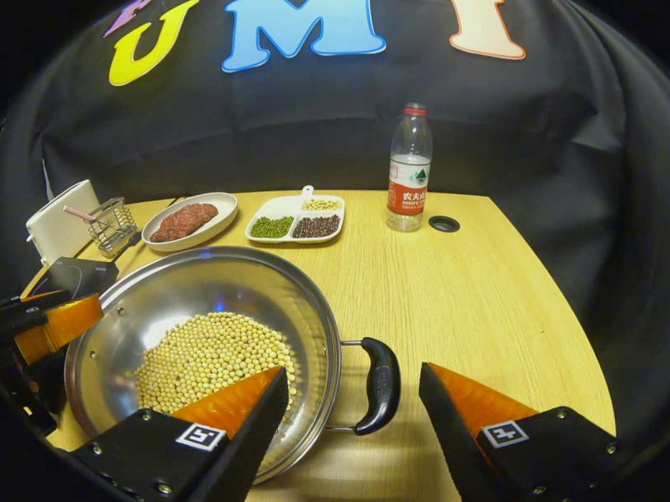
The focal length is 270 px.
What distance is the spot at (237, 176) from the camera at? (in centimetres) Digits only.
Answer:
58.2
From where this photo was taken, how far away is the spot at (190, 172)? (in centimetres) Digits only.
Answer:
58.1
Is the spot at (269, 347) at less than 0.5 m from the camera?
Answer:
yep
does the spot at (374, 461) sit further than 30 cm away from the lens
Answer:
nope
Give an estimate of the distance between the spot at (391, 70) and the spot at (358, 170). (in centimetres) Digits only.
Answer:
26.0
